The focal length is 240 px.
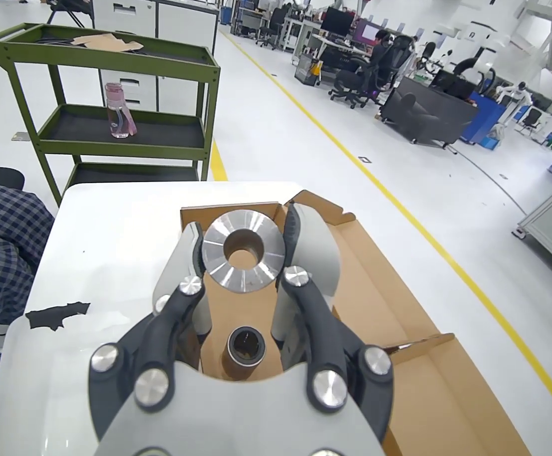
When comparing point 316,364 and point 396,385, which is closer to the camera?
point 316,364

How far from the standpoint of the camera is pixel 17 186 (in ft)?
1.954

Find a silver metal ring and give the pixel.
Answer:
(244, 255)

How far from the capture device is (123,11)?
117.1 centimetres

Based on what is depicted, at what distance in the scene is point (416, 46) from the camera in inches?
140.72

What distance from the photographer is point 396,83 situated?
3.723 metres

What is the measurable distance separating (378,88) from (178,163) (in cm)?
345.7

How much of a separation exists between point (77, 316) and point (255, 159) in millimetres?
1686

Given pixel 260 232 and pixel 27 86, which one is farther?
pixel 27 86

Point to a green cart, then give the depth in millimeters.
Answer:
(90,110), 971 millimeters

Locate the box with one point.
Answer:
(420, 350)

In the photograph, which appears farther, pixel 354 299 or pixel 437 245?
pixel 437 245

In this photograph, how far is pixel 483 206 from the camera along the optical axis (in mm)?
2225

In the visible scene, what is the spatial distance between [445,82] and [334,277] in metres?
3.596

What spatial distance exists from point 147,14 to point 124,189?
1416 millimetres

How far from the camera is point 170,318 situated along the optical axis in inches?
2.92

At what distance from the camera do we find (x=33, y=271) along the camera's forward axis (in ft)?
1.677

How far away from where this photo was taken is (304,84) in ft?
12.050

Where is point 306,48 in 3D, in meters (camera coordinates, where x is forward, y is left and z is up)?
(3.733, -0.491, 2.886)

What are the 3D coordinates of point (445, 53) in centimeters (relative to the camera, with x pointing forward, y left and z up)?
(281.0, -204.9, 209.2)
